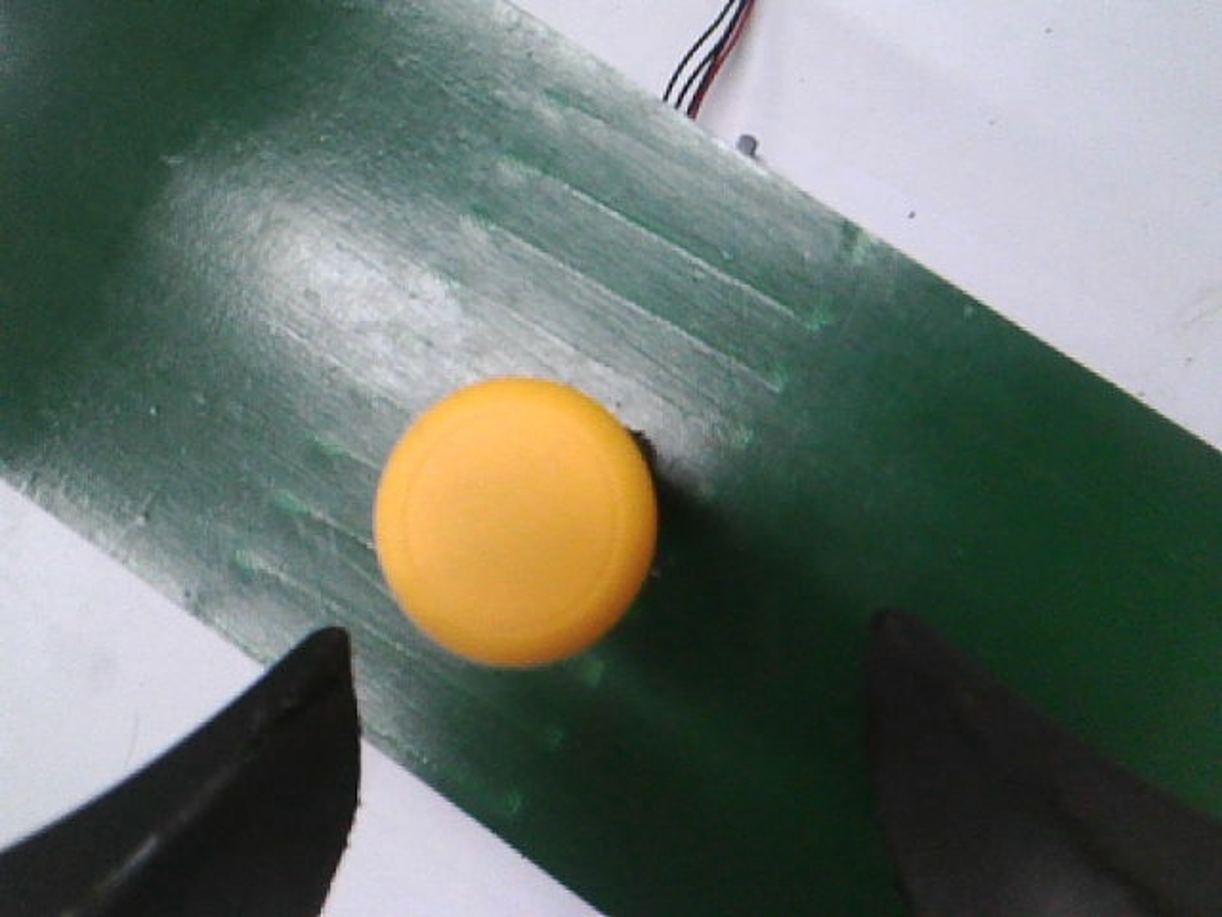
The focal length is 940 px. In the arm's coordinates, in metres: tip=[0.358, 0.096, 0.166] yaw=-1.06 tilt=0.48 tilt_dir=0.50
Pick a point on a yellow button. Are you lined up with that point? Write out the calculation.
Yellow button: pixel (516, 514)
Going straight down, the gripper lands at: (625, 636)
Offset right in the picture ≈ -0.014 m
Offset up in the picture ≈ 0.023 m
Picture right, in the arm's axes = (cos(yaw), sin(yaw)) = (cos(-1.06), sin(-1.06)) = (0.489, -0.872)
Picture up, in the arm's axes = (-sin(yaw), cos(yaw)) = (0.872, 0.489)
Move = offset right * picture right + offset up * picture up = -0.014 * (0.489, -0.872) + 0.023 * (0.872, 0.489) = (0.013, 0.023) m
Target = tip + move = (0.358, 0.096) + (0.013, 0.023) = (0.371, 0.119) m
Length of the move = sqrt(0.013^2 + 0.023^2) = 0.026 m
Lined up (within 0.02 m)? 0.026 >= 0.02, so no
